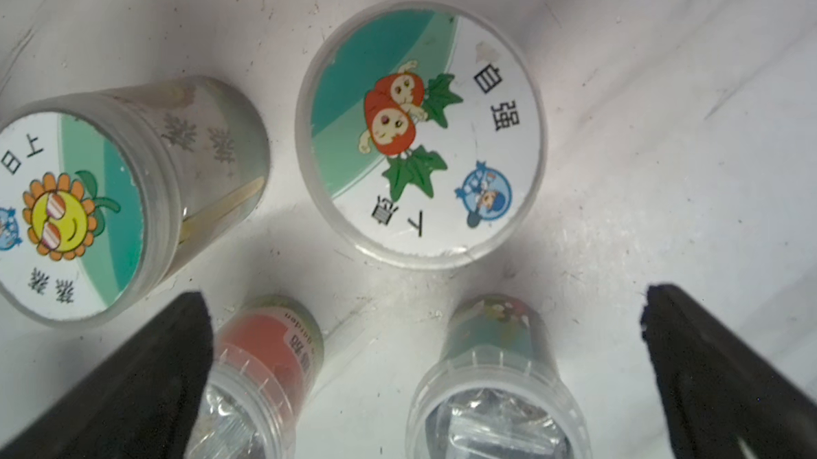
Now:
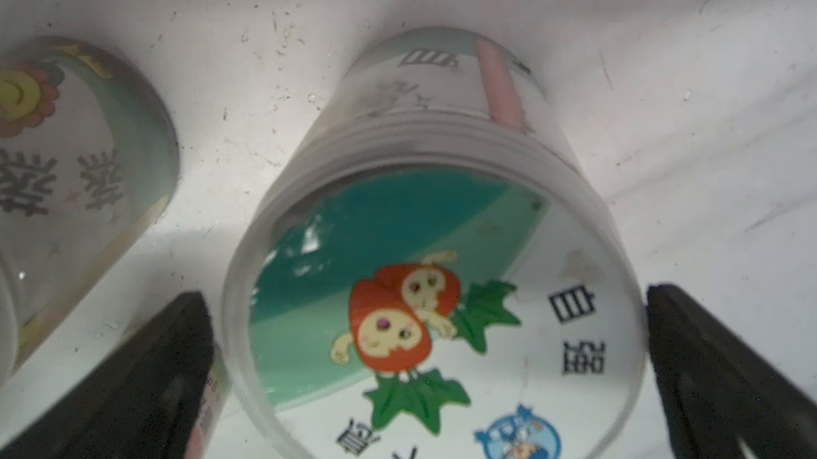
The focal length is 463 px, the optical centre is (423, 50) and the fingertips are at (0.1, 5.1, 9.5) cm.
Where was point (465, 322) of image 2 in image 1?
[431, 107]
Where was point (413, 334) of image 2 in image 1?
[403, 122]
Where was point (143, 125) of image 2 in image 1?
[245, 122]
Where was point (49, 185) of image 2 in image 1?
[193, 137]
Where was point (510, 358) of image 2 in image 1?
[463, 127]
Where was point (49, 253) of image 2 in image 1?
[195, 176]
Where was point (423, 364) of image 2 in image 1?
[413, 144]
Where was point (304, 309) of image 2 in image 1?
[339, 119]
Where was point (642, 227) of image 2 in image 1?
[620, 133]
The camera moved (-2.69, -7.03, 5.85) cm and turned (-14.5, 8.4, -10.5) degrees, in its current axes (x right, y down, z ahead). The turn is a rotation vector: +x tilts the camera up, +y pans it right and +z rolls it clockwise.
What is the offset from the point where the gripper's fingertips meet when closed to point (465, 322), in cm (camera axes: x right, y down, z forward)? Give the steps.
Same point in image 1: (431, 107)
Lens distortion: small
With the camera's turn undone = (431, 107) rotated by (14.5, -8.4, 10.5) degrees = (363, -16)
Disparity in y = -16 - 322 = -338 px
Pixels from centre = -16 - 50 = -66 px
Depth = (focal length · move down - pixels from centre · move ahead) / disparity = (463 · (-7.03) - (-66) · 5.85) / (-338) = (-3254.89 - (-386.1)) / (-338) = -2868.79 / (-338) = 8.5 cm
Right of the camera ≈ 0.8 cm
Down from the camera ≈ 4.7 cm
From the fingertips = (right, down, depth) - fingertips = (0.8, 4.7, 8.5) - (0.1, 5.1, 9.5) = (0.7, -0.4, -1.0) cm
If I closed now, would that point be between the fingertips? yes
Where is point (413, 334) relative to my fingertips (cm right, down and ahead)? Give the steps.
Same point in image 1: (403, 122)
Lens distortion: small
With the camera's turn undone = (403, 122) rotated by (14.5, -8.4, 10.5) degrees = (332, -6)
Disparity in y = -6 - 334 = -340 px
Pixels from centre = -6 - 50 = -56 px
Depth = (focal length · move down - pixels from centre · move ahead) / disparity = (463 · (-7.03) - (-56) · 5.85) / (-340) = (-3254.89 - (-327.6)) / (-340) = -2927.29 / (-340) = 8.6 cm
Right of the camera ≈ -0.2 cm
Down from the camera ≈ 4.9 cm
From the fingertips = (right, down, depth) - fingertips = (-0.2, 4.9, 8.6) - (0.1, 5.1, 9.5) = (-0.3, -0.2, -0.9) cm
If I closed now, would that point be between the fingertips? yes
